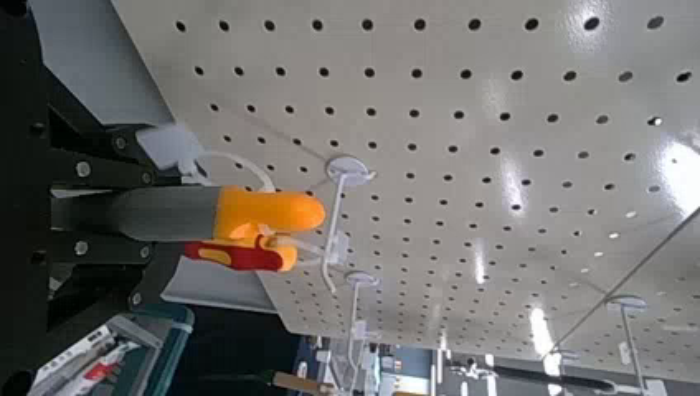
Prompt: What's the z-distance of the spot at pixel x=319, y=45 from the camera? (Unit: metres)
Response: Close to 0.213 metres.

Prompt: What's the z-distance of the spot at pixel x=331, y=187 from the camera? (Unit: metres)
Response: Close to 0.308 metres.

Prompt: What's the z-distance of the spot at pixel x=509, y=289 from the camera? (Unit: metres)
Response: Close to 0.391 metres.

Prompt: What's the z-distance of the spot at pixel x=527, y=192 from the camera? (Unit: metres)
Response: Close to 0.277 metres.

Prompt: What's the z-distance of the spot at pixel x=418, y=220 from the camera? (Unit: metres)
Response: Close to 0.323 metres.

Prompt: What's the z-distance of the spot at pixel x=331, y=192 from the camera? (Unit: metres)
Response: Close to 0.313 metres.

